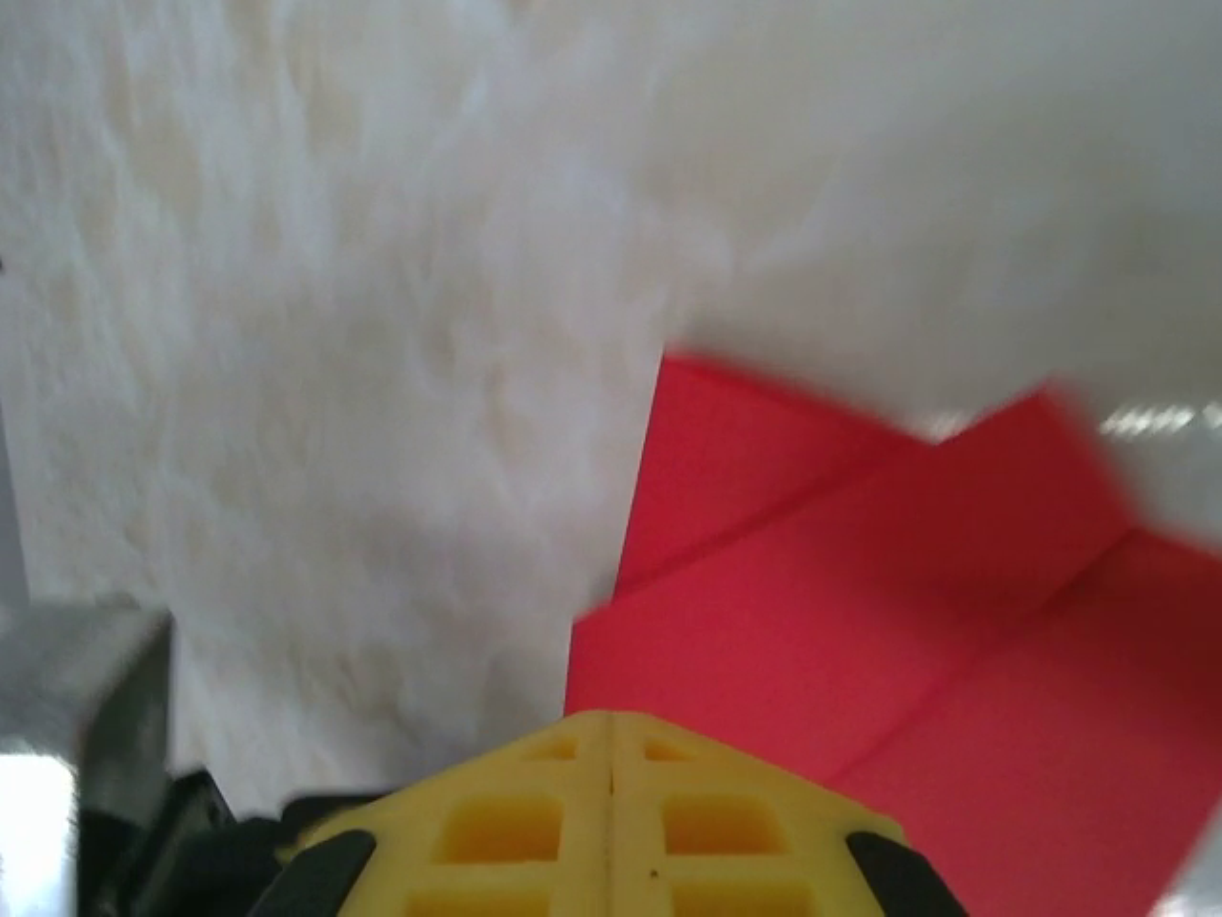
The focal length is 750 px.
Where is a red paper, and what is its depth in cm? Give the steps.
Pixel: (804, 635)
Endpoints: (795, 509), (901, 714)
Apparent size = √((901 − 795)² + (714 − 509)²) = 231 px
Actual size ≈ 3.4 cm
Depth = focal length × actual size ÷ apparent size = 750 × 3.4 ÷ 231 = 11.0 cm
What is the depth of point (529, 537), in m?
0.168
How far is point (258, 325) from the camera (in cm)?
24.5
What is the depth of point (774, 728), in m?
0.128
